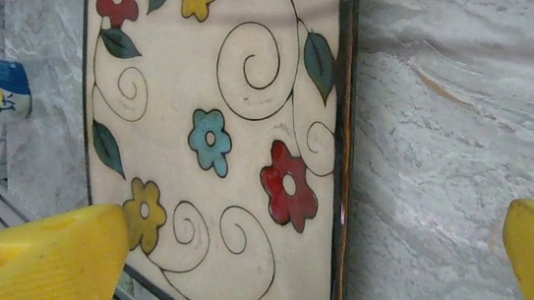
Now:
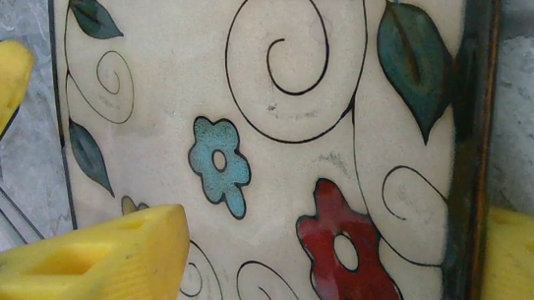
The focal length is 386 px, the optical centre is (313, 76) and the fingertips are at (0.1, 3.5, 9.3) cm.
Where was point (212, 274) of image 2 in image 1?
[202, 223]
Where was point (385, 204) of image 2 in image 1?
[308, 146]
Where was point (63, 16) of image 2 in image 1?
[94, 41]
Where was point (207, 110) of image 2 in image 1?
[203, 104]
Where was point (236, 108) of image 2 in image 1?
[223, 101]
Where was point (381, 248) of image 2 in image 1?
[306, 174]
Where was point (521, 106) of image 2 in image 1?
[381, 89]
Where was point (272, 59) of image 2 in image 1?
[247, 67]
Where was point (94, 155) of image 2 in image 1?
[112, 148]
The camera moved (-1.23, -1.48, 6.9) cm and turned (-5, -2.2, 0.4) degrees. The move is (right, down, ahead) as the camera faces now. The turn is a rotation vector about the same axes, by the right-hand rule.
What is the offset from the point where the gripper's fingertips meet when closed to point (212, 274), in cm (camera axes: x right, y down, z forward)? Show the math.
Same point in image 1: (202, 223)
Lens distortion: small
Without the rotation = (202, 223) rotated by (5, 2.2, -0.4) degrees = (222, 185)
Disparity in y = 185 − 274 = -89 px
Pixels from centre = 185 − 76 = 109 px
Depth = (focal length × move down − pixels from centre × move ahead) / disparity = (386 × (-1.48) − 109 × 6.9) / (-89) = (-571.28 − 752.1) / (-89) = -1323.38 / (-89) = 14.9 cm
Right of the camera = (x − centre x) × depth / focal length = (212 − 313) × 14.9 / 386 = -3.9 cm
Down from the camera = (y − centre y) × depth / focal length = (274 − 76) × 14.9 / 386 = 7.6 cm
From the fingertips = (right, down, depth) − fingertips = (-3.9, 7.6, 14.9) − (0.1, 3.5, 9.3) = (-4.0, 4.1, 5.6) cm
Would closing now pinch that exact spot? no
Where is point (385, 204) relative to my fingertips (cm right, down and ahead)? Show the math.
Same point in image 1: (308, 146)
Lens distortion: small
Without the rotation = (308, 146) rotated by (5, 2.2, -0.4) degrees = (323, 112)
Disparity in y = 112 − 204 = -92 px
Pixels from centre = 112 − 76 = 36 px
Depth = (focal length × move down − pixels from centre × move ahead) / disparity = (386 × (-1.48) − 36 × 6.9) / (-92) = (-571.28 − 248.4) / (-92) = -819.68 / (-92) = 8.9 cm
Right of the camera = (x − centre x) × depth / focal length = (385 − 313) × 8.9 / 386 = 1.7 cm
Down from the camera = (y − centre y) × depth / focal length = (204 − 76) × 8.9 / 386 = 3.0 cm
From the fingertips = (right, down, depth) − fingertips = (1.7, 3.0, 8.9) − (0.1, 3.5, 9.3) = (1.6, -0.5, -0.4) cm
Would closing now pinch that exact spot? yes
